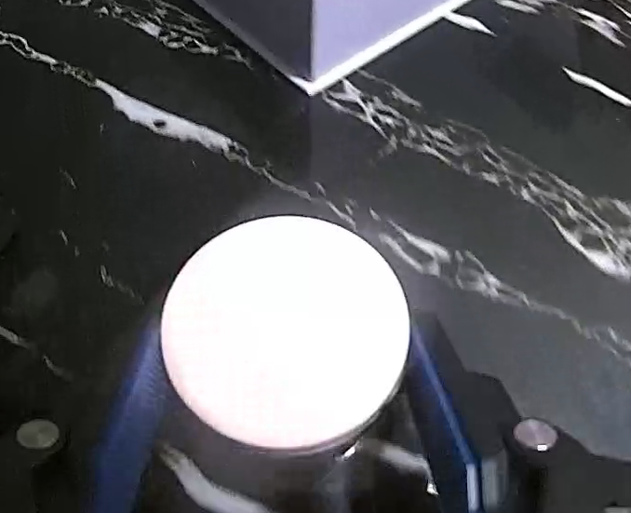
The spot at pixel (326,193) or the round white lid located at (286,330), which one's closer?
Answer: The round white lid located at (286,330).
How far is the spot at pixel (275,376) from where the picture was taken in millimetres?
Answer: 109 mm.
how far away is the spot at pixel (561,294) from the camera in this shot
In millimetres, please.
Answer: 155 mm.
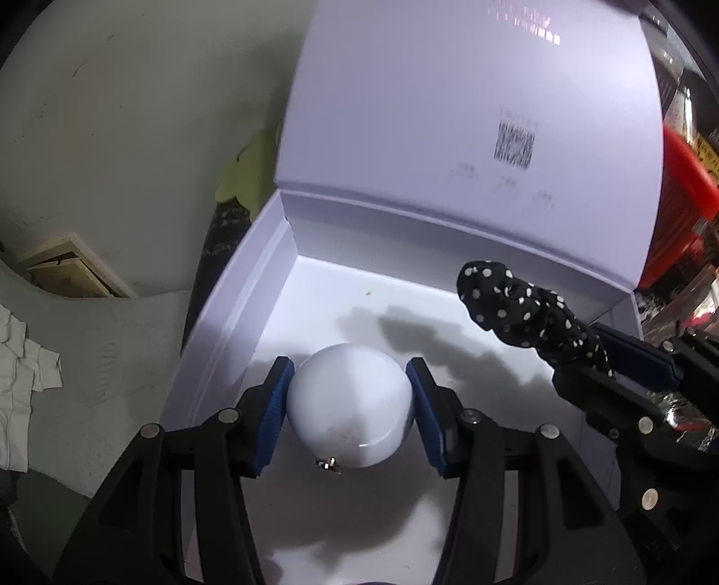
The spot at pixel (116,340) or the white ball located at (349,405), which one's closer?
Answer: The white ball located at (349,405).
How far is the open white box located at (234,315) from where the picture was taken in millimetres?
Answer: 119 mm.
how far away is the spot at pixel (249,362) from the camera in this shot
In millimetres, please.
Answer: 140 mm.
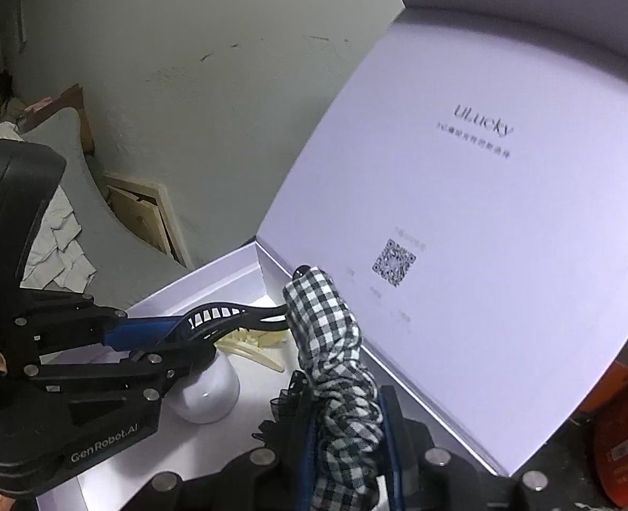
The spot at pixel (549,108) or the spot at pixel (106,262), which one's closer?
Answer: The spot at pixel (549,108).
How far is the black-and-white checked scrunchie clip located at (334,367) from where the picture was taken in millimetres?
Answer: 101 mm.
how far away is the spot at pixel (230,43) from the camera in this shot
In millimetres, please.
Answer: 383 mm.
